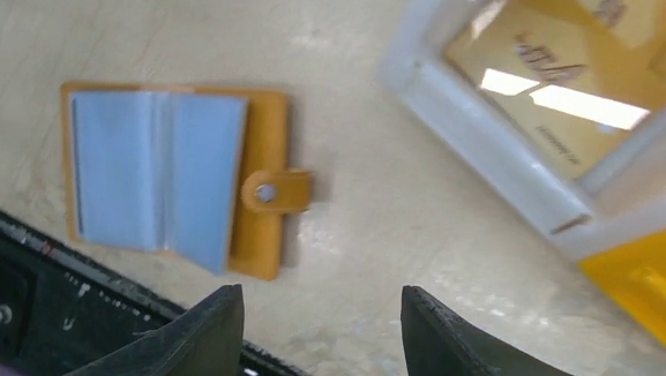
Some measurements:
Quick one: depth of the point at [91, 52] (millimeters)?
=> about 312 mm
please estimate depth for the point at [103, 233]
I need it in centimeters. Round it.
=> about 31 cm
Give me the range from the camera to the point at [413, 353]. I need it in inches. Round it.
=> about 5 in
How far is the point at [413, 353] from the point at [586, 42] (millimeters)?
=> about 176 mm
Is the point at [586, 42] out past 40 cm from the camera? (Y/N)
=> N
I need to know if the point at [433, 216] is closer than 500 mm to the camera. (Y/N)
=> Y
